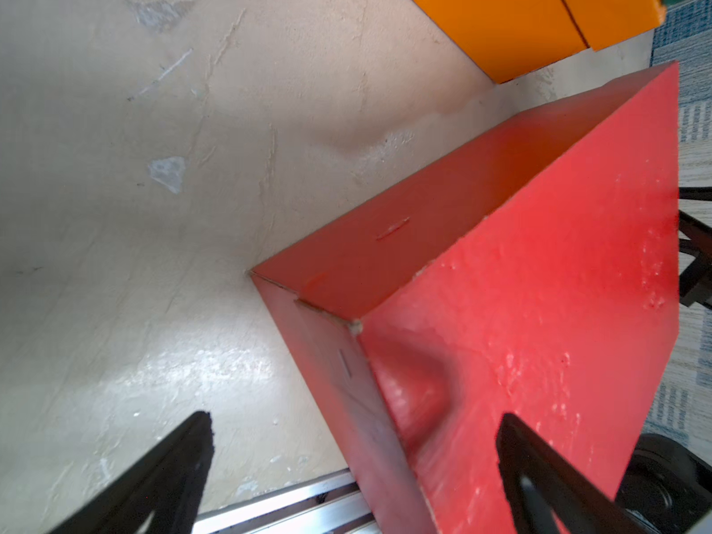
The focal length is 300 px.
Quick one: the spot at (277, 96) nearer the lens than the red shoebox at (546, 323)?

no

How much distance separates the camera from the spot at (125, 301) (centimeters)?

14.8cm

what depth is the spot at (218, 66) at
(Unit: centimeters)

16.1cm

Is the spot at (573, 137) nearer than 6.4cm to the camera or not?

no

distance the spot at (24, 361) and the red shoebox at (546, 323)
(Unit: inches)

9.2in

